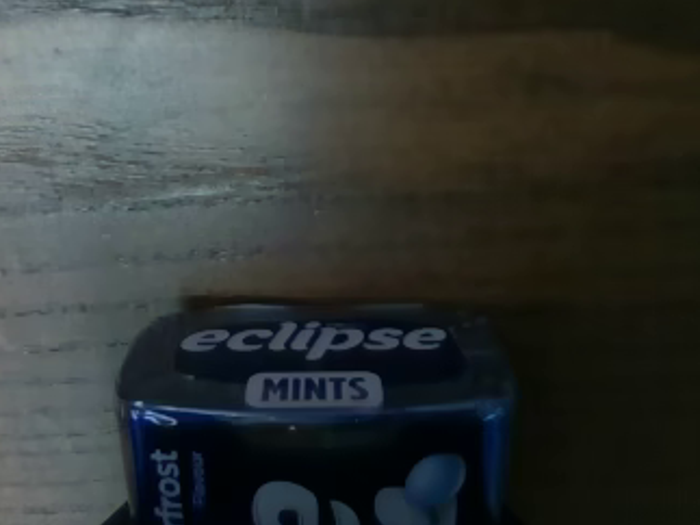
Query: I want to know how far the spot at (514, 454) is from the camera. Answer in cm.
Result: Roughly 9.5 centimetres.
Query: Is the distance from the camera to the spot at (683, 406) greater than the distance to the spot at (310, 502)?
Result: Yes.
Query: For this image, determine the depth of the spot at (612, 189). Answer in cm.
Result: Roughly 8.3 centimetres.
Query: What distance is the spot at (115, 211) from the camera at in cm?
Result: Roughly 8.5 centimetres.
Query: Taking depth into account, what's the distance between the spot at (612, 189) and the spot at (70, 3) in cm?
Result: Roughly 6.4 centimetres.
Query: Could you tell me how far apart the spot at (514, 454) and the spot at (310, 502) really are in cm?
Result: Roughly 4.0 centimetres.
